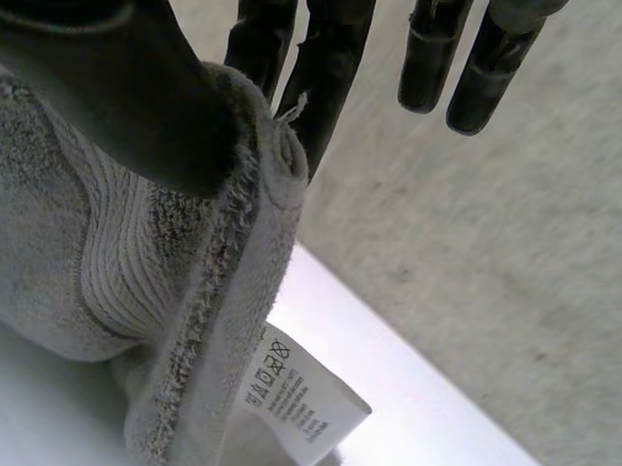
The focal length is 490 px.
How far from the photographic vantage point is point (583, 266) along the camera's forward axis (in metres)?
0.61

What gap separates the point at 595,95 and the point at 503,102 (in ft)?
0.34

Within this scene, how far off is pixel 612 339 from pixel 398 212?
1.000 feet

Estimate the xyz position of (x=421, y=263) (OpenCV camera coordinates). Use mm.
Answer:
(156, 44, 701)

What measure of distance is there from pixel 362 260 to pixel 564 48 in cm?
37.9

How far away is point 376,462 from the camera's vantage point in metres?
0.48

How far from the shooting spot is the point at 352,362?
586 mm

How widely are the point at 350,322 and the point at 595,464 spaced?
0.34 metres

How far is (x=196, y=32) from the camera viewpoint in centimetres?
90.3

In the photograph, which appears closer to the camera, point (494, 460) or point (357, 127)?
point (494, 460)

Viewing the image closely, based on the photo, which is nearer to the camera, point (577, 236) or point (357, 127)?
point (577, 236)

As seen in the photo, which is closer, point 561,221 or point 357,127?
point 561,221

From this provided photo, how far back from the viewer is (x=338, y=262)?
762mm

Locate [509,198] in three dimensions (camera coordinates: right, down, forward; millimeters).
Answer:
(257, -45, 647)

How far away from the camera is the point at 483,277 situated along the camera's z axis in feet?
2.17

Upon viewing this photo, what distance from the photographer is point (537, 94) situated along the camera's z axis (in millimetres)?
631

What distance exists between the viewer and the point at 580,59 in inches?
23.94

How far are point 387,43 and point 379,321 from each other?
0.41m

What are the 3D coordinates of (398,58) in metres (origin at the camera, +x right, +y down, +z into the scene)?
(0.127, -0.254, 0.716)

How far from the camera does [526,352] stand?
0.64m

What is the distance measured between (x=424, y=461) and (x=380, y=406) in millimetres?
71
